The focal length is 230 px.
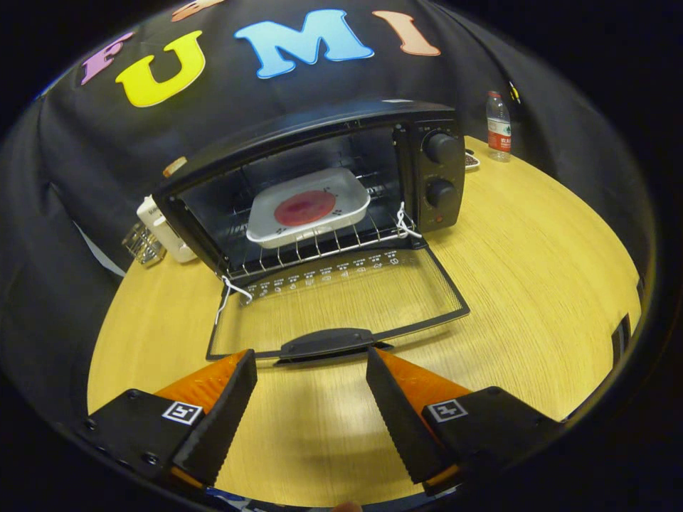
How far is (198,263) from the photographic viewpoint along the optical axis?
358 mm

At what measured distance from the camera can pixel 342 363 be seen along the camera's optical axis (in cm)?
20.1

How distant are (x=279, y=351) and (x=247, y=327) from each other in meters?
0.098

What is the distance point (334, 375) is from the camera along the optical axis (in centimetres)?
19.3

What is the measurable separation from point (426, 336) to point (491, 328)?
72 millimetres

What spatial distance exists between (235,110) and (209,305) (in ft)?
1.876

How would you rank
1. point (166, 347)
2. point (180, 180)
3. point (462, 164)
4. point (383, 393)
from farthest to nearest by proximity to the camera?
1. point (166, 347)
2. point (462, 164)
3. point (180, 180)
4. point (383, 393)

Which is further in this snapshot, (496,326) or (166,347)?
(166,347)

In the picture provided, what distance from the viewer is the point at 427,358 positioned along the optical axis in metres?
0.188

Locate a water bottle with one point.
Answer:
(499, 126)

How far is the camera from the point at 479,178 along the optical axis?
1.211 feet

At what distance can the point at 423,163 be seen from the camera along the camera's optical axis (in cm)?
20.4

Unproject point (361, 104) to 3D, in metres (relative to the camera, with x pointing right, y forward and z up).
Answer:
(0.032, 0.230, 0.214)

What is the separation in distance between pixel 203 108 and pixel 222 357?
68.0 cm

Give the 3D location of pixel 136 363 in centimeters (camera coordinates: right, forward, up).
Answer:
(-32.6, 22.4, -20.0)

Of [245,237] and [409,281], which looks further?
[245,237]

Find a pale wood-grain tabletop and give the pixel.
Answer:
(529,256)

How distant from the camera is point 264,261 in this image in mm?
274

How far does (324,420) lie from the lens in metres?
0.161
